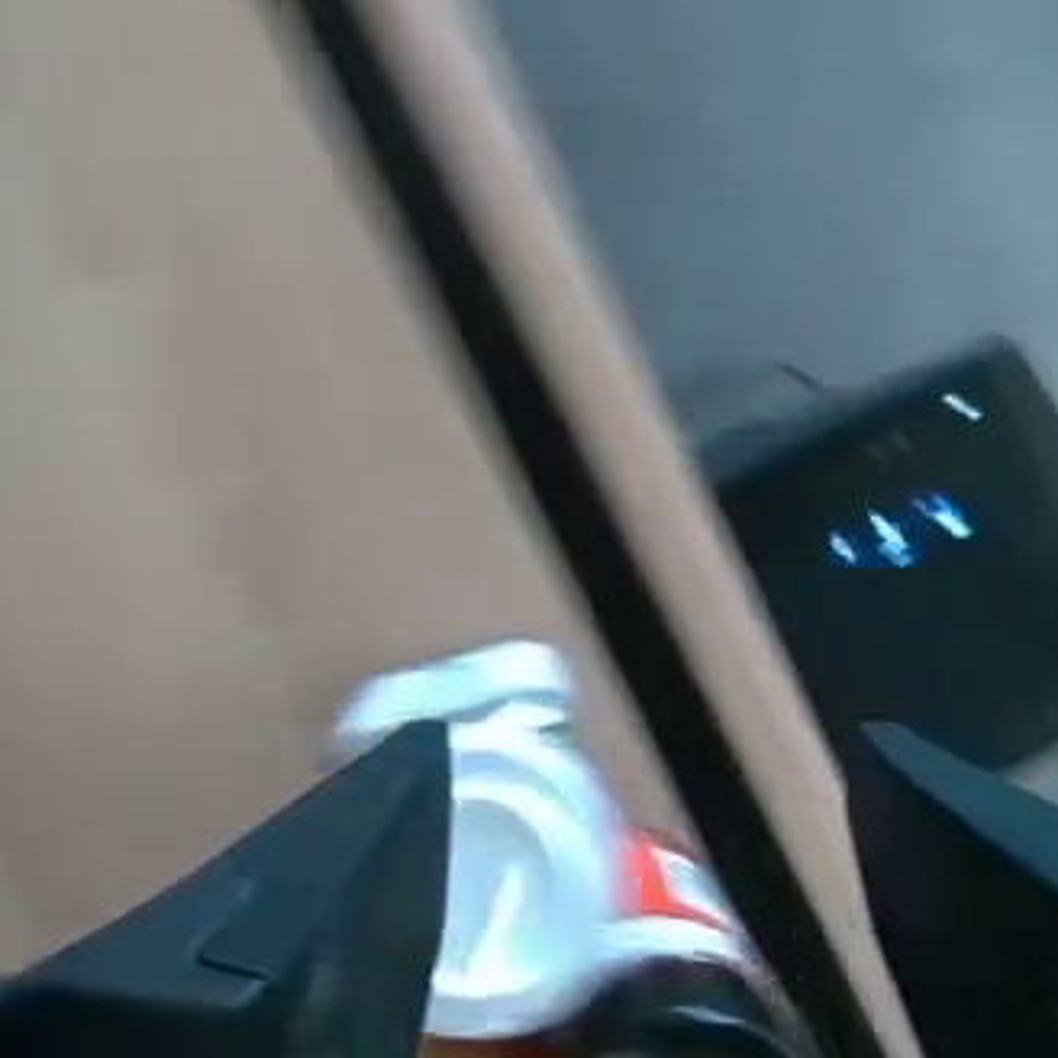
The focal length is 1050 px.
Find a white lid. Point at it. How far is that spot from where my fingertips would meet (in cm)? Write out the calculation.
Where the fingertips would meet: pixel (660, 763), depth ≈ 10.9 cm
White lid: pixel (533, 811), depth ≈ 14.8 cm
Forward = object depth − fingertip depth = 14.8 − 10.9 = 3.9 cm
Right of the fingertips ≈ -1.4 cm
Down from the fingertips ≈ 1.4 cm
Distance = √(forward² + right² + down²) = √(3.9² + (-1.4)² + 1.4²) = 4.4 cm
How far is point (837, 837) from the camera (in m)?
0.30
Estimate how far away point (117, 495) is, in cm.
24.5
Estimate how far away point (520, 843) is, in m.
0.15
